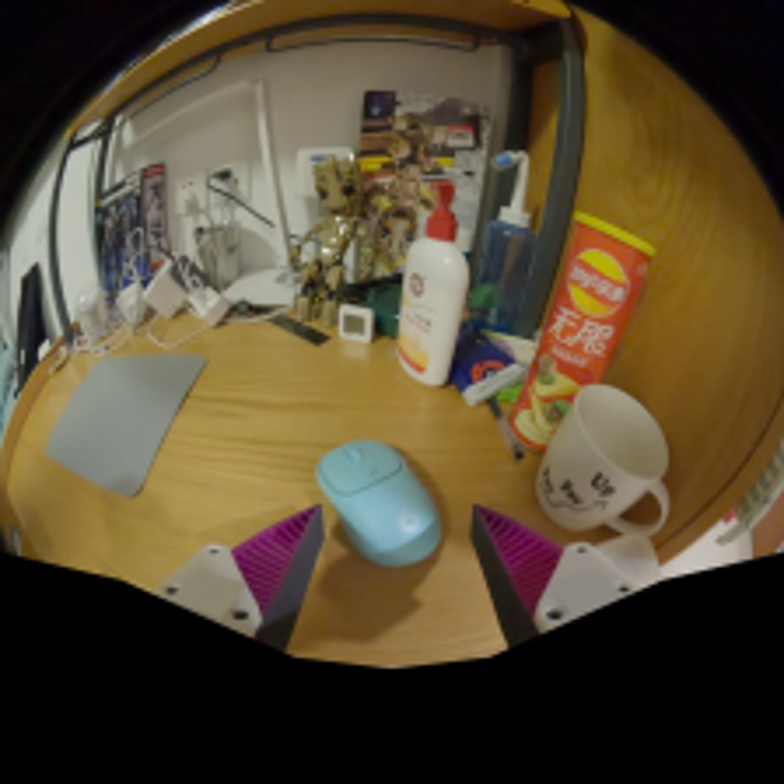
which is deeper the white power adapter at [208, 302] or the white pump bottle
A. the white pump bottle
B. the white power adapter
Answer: B.
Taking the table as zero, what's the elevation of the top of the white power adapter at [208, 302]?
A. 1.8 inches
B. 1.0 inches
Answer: A.
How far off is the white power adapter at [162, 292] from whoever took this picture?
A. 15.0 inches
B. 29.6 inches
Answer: A.
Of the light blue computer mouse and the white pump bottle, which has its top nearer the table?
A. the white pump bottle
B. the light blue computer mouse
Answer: B.
